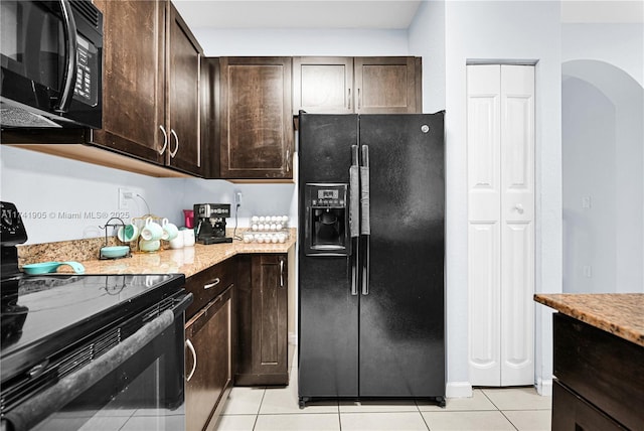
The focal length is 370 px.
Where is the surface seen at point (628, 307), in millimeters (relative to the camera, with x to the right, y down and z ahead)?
(815, 245, 992)

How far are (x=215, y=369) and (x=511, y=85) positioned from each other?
249 cm

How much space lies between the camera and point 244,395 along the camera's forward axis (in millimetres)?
2375

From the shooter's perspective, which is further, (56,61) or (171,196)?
(171,196)

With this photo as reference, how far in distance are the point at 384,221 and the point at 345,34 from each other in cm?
181

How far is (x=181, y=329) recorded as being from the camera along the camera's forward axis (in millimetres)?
1190

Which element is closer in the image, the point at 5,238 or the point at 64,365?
the point at 64,365

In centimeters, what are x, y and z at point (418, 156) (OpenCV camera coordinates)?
(58, -35, 224)

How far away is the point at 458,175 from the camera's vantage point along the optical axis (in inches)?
93.6

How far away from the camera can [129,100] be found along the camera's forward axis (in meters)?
1.55

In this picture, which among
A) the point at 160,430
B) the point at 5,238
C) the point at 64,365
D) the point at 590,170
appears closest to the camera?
the point at 64,365

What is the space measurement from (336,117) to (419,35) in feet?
3.91

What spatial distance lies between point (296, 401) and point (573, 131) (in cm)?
408

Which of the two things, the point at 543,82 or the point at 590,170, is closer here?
the point at 543,82

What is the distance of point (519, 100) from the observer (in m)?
2.46

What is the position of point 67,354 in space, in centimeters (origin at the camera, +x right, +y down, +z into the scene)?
(-47, 26, 69)

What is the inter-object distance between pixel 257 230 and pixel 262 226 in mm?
52

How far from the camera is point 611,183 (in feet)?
12.1

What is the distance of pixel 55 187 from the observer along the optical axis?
167cm

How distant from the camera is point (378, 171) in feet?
7.36

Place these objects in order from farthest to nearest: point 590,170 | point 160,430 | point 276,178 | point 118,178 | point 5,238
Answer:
point 590,170 > point 276,178 > point 118,178 > point 5,238 > point 160,430

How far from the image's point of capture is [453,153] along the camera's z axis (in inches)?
93.8

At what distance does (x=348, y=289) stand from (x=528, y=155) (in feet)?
4.86
